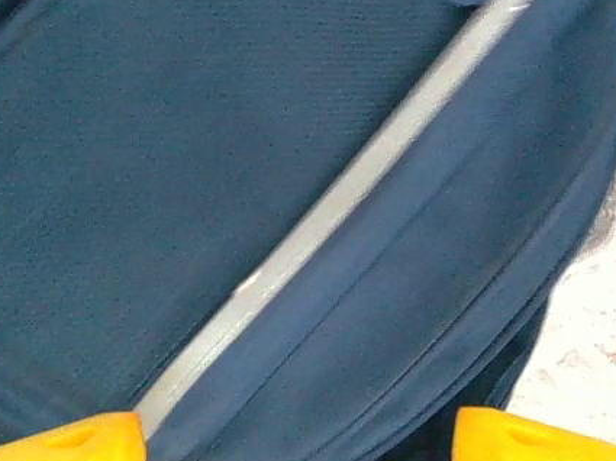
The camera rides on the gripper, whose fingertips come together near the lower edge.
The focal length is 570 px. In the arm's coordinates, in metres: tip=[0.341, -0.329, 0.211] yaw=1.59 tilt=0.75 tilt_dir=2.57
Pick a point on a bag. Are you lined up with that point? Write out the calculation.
Bag: at (257, 165)
Going straight down, the gripper lands at: (161, 385)
Gap right in the picture ≈ 0.024 m
Gap up in the picture ≈ 0.068 m
Picture right, in the arm's axes = (cos(yaw), sin(yaw)) = (cos(1.59), sin(1.59)) = (-0.019, 1.000)
Picture up, in the arm's axes = (-sin(yaw), cos(yaw)) = (-1.000, -0.019)
Move = gap right × picture right + gap up × picture up = 0.024 × (-0.019, 1.000) + 0.068 × (-1.000, -0.019) = (-0.068, 0.023) m
Goal = tip + move = (0.341, -0.329) + (-0.068, 0.023) = (0.273, -0.306) m
Length of the move = √((-0.068)² + 0.023²) = 0.072 m
Lined up (within 0.02 m)? 0.072 ≥ 0.02, so no
